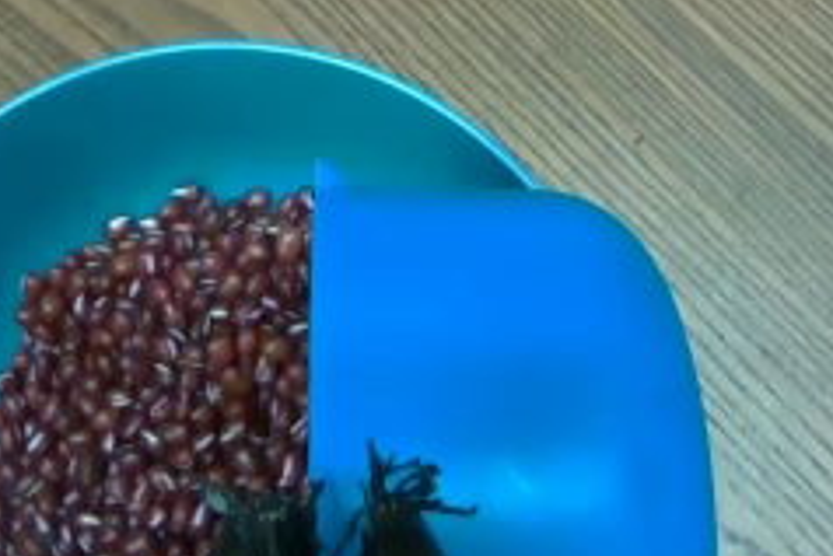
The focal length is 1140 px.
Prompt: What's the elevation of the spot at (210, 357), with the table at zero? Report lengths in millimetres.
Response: 55

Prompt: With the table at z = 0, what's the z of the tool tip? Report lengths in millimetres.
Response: 222

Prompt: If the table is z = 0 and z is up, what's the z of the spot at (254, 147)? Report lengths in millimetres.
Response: 67

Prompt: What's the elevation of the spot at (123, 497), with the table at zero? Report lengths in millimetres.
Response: 54

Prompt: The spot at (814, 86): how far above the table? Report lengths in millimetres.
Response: 0

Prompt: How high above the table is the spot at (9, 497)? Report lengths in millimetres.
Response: 53

